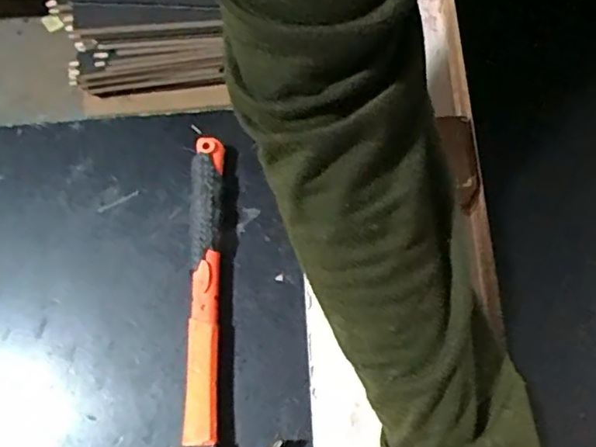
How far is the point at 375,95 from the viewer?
0.843 feet

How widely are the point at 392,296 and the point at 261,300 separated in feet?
0.51

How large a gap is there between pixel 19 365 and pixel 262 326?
16.4cm

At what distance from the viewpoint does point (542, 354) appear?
1.163 feet

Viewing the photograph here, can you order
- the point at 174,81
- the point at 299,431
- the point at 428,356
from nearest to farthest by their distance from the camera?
1. the point at 428,356
2. the point at 299,431
3. the point at 174,81

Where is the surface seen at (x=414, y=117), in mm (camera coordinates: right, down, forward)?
(57, -51, 278)

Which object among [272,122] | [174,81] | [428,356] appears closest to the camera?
[272,122]

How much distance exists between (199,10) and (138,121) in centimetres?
80.1

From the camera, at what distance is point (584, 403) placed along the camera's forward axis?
1.097ft

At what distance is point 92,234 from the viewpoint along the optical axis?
439 millimetres

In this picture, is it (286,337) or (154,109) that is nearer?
(286,337)

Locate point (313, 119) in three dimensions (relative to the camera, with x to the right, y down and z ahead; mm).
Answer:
(8, -44, 252)

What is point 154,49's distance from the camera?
119.7cm

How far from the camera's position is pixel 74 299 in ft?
1.39

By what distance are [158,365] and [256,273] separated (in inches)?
3.65

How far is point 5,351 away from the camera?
0.40 meters

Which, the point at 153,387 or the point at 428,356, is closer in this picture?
the point at 428,356

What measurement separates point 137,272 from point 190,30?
889 millimetres

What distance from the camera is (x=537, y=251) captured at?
379 millimetres

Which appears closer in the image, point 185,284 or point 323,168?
point 323,168

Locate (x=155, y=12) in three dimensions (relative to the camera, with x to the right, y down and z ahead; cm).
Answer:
(-27.4, -41.1, 117.9)

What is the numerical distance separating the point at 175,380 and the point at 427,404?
7.49 inches

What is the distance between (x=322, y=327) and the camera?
386 millimetres
